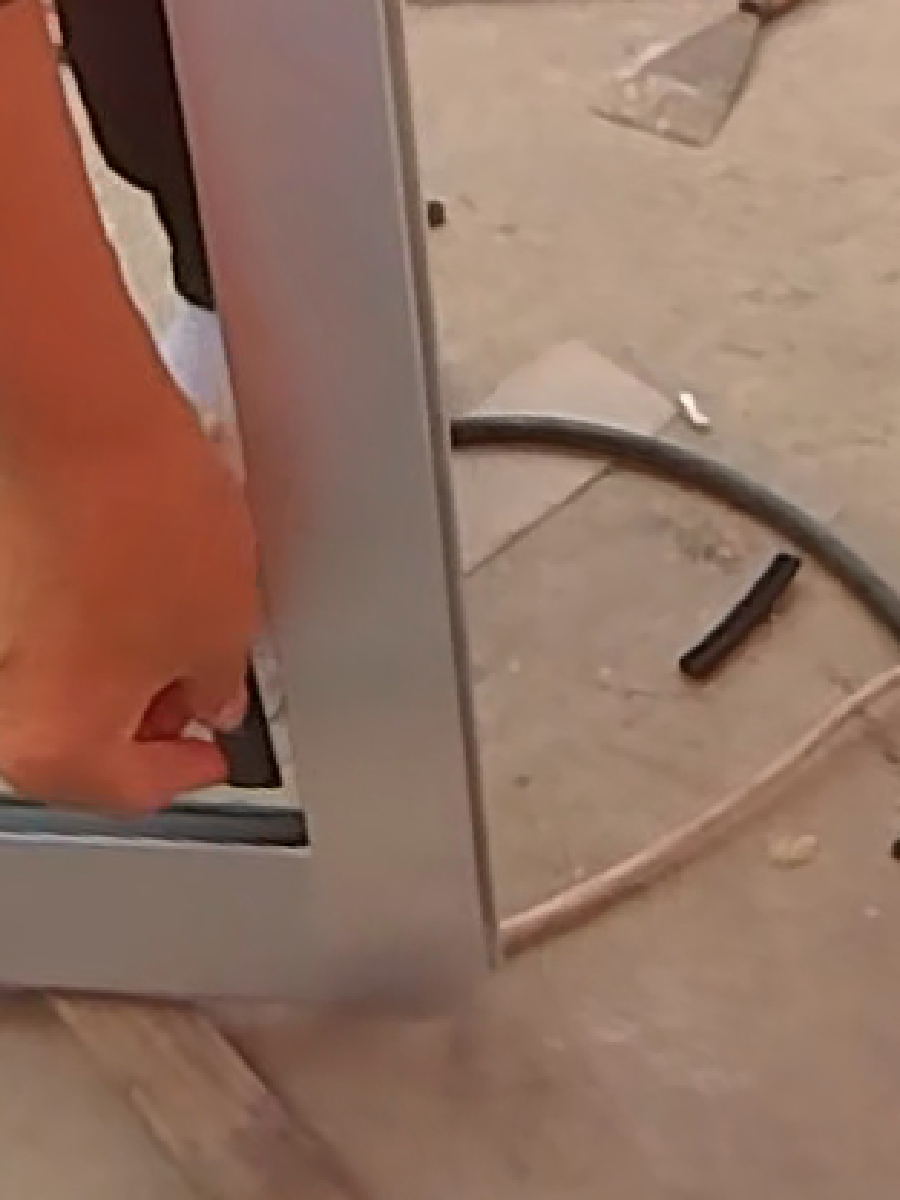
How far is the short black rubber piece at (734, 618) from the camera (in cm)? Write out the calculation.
Opposite edges: (799, 557), (684, 679)
Actual size ≈ 6.7 cm
Size in pixels = √((799 − 684)² + (679 − 557)²) = 168 px
Focal length ≈ 1710 px
Depth = focal length × actual size ÷ size in pixels = 1710 × 6.7 ÷ 168 = 68.2 cm
